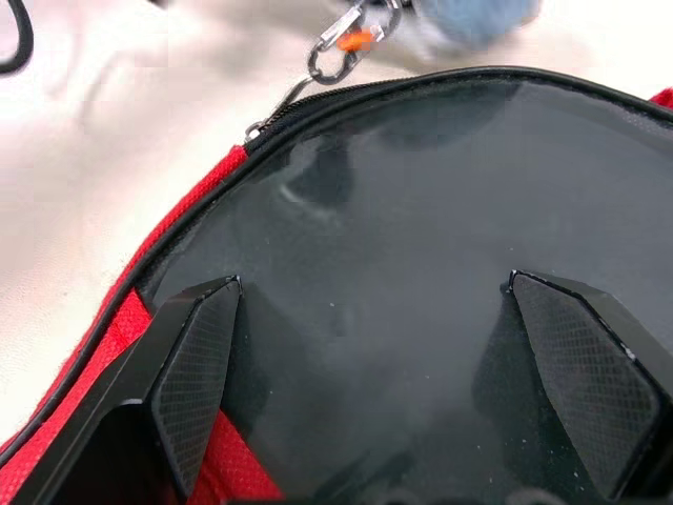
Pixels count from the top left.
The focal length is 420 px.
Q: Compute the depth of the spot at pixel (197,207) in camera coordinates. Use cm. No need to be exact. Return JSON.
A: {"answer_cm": 11}
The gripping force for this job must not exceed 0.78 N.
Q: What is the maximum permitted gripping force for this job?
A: 0.78 N
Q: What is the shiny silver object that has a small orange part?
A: It appears to be a metal clasp with a ring.
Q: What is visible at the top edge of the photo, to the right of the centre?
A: A fuzzy blue object
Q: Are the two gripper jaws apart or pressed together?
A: Apart
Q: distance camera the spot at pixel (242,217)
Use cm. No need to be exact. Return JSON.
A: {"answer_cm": 11}
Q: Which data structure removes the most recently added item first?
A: A stack
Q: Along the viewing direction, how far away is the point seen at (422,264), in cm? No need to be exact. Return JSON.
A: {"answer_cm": 11}
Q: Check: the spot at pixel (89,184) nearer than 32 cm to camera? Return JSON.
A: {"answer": true}
